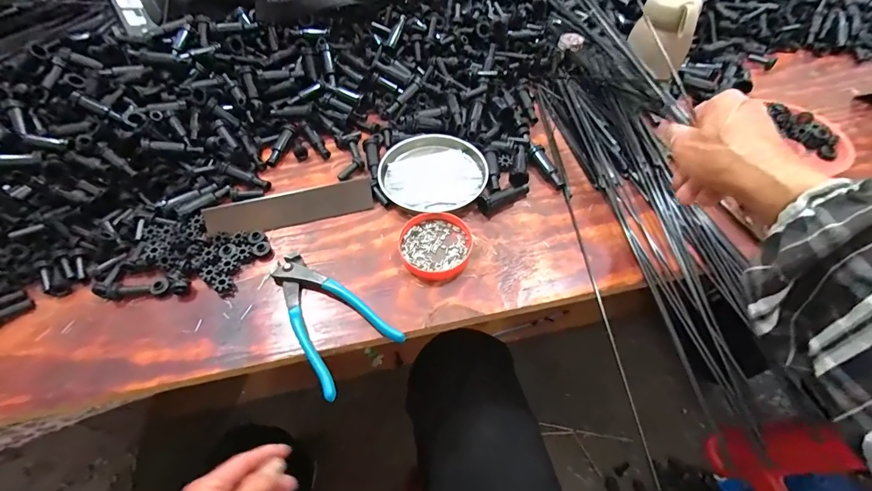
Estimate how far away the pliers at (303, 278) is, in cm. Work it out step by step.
Opposite edges: (286, 256), (332, 402)
True size across the view ≈ 15.2 cm
Size in pixels = √((332 - 286)² + (402 - 256)²) = 153 px
Focal length ≈ 400 px
Distance from the camera = focal length · true size / size in pixels = 400 · 15.2 / 153 = 39.7 cm
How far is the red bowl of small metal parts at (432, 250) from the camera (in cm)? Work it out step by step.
Opposite edges: (398, 246), (473, 246)
True size across the view ≈ 8.2 cm
Size in pixels = 473 - 398 = 75 px
Distance from the camera = focal length · true size / size in pixels = 400 · 8.2 / 75 = 43.7 cm
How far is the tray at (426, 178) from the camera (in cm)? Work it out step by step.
Opposite edges: (377, 173), (489, 173)
True size across the view ≈ 14.3 cm
Size in pixels = 489 - 377 = 112 px
Distance from the camera = focal length · true size / size in pixels = 400 · 14.3 / 112 = 51.1 cm
